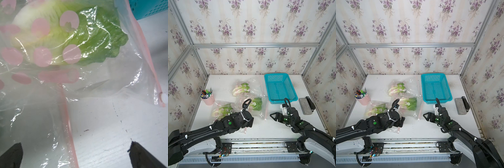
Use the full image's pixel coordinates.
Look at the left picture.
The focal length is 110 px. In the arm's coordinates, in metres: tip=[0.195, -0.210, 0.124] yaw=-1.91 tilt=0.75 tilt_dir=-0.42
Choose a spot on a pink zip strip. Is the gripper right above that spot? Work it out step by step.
Pink zip strip: at (71, 143)
Spot straight below the gripper: (71, 133)
Offset right in the picture ≈ -0.001 m
Offset up in the picture ≈ -0.014 m
Picture right, in the arm's axes = (cos(yaw), sin(yaw)) = (cos(-1.91), sin(-1.91)) = (-0.333, -0.943)
Picture up, in the arm's axes = (-sin(yaw), cos(yaw)) = (0.943, -0.333)
Move = offset right * picture right + offset up * picture up = -0.001 * (-0.333, -0.943) + (-0.014) * (0.943, -0.333) = (-0.013, 0.006) m
New position = tip + move = (0.195, -0.210) + (-0.013, 0.006) = (0.182, -0.204) m
Length of the move = sqrt((-0.013)^2 + 0.006^2) = 0.014 m
Lined up (within 0.02 m)? 0.014 < 0.02, so yes
